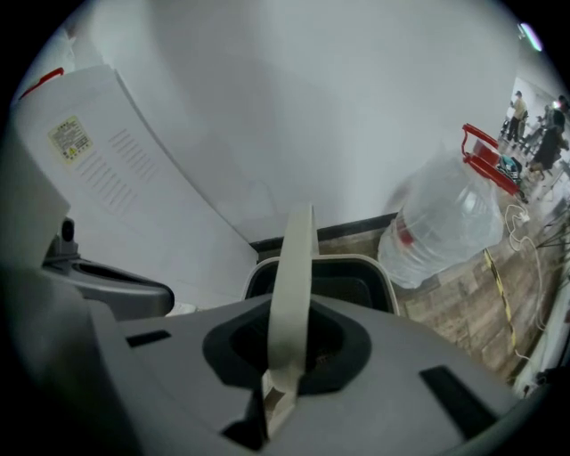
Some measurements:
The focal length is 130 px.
In this image, the depth of pixel (232, 212) is roughly 0.428m.
Along the camera's viewing axis, pixel (223, 150) is 0.260m out.
As the crow flies, pixel (316, 119) to pixel (223, 150) is 0.209m.
In camera coordinates, pixel (205, 145) has a depth of 0.242m.
Pixel (256, 221) has a depth from the camera of 0.481m.
The z-distance from the camera to pixel (199, 203) is 0.339m.
